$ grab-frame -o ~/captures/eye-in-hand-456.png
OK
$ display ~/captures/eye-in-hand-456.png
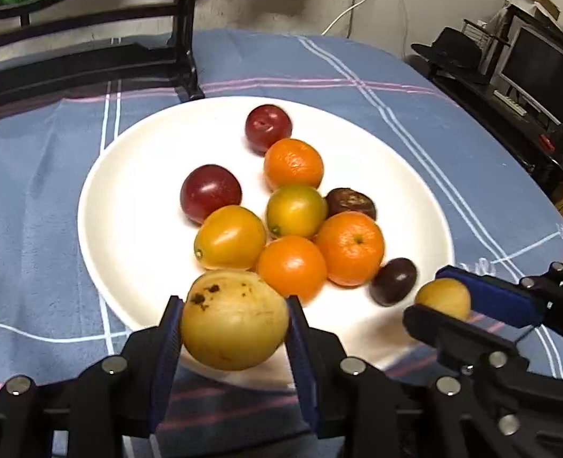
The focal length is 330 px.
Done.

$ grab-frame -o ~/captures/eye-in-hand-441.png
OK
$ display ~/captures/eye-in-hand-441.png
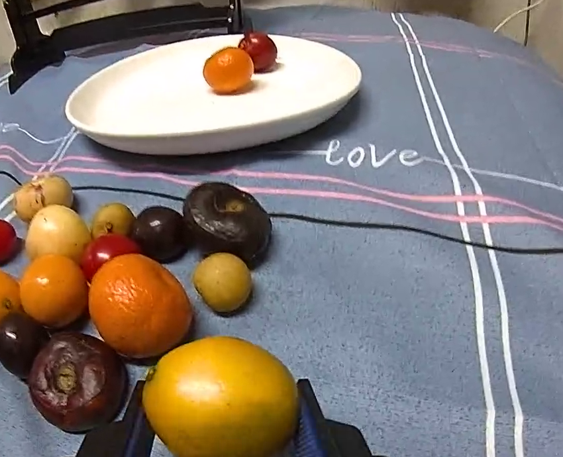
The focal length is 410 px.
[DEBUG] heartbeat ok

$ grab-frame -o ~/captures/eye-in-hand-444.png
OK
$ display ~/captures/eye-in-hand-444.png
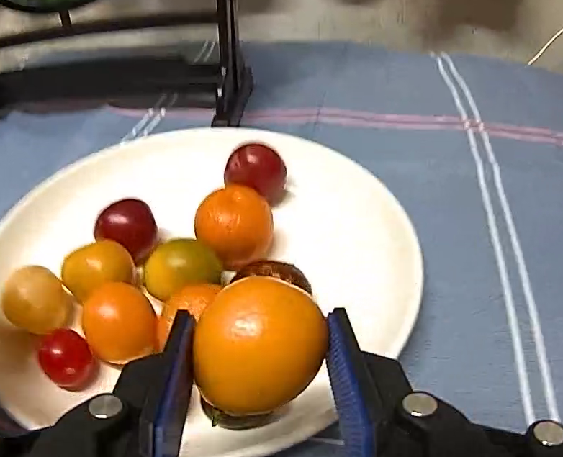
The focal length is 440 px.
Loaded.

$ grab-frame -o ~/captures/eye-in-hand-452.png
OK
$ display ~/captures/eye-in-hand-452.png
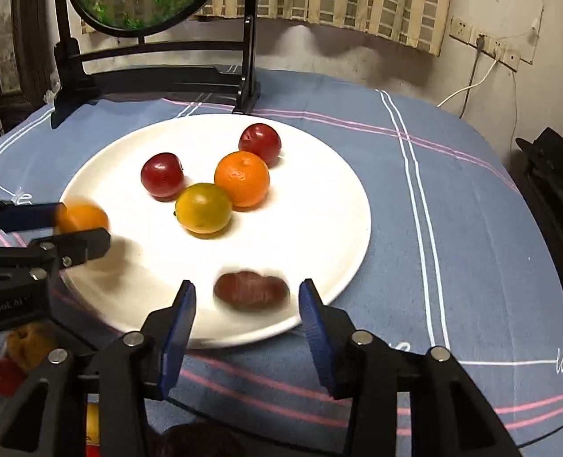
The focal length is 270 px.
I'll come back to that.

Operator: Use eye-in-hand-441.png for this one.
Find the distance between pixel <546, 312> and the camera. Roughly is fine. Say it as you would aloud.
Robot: seventeen centimetres
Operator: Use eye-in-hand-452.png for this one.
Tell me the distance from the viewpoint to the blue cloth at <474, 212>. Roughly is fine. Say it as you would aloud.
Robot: twenty-five centimetres
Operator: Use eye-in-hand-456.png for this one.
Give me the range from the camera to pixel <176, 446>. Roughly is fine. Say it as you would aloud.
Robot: thirteen centimetres
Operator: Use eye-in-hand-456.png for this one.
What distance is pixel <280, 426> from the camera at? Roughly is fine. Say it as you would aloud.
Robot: fourteen centimetres
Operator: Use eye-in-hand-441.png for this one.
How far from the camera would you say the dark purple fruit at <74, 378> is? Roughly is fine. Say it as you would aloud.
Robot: thirteen centimetres
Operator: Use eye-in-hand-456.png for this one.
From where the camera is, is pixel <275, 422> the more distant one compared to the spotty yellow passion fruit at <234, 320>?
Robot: yep
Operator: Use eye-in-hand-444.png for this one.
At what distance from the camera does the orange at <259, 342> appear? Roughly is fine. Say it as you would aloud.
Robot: eleven centimetres
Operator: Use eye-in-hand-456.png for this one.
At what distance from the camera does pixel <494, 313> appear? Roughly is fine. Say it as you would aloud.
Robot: thirteen centimetres
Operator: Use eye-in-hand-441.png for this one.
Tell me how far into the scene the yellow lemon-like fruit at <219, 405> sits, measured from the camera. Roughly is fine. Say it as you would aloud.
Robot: nine centimetres
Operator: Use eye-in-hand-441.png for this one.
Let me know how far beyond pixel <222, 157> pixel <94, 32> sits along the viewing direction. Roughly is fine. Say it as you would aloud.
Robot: twenty-four centimetres
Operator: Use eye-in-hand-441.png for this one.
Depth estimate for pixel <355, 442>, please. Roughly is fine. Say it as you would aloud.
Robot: eight centimetres
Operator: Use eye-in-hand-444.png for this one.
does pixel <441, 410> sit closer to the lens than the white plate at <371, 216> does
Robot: yep
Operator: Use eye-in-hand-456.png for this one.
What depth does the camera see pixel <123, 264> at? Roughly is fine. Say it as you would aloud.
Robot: seventeen centimetres
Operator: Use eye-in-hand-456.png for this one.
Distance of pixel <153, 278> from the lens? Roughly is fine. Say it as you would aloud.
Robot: eighteen centimetres
